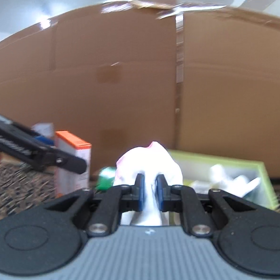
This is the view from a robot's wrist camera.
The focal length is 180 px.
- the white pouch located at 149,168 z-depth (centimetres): 13.6
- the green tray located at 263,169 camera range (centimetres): 28.3
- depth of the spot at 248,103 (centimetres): 32.9
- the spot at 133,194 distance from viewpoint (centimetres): 9.6
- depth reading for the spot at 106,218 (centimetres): 6.7
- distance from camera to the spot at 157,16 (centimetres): 31.3
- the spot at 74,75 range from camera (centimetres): 38.4
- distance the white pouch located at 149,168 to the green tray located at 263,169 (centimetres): 27.9
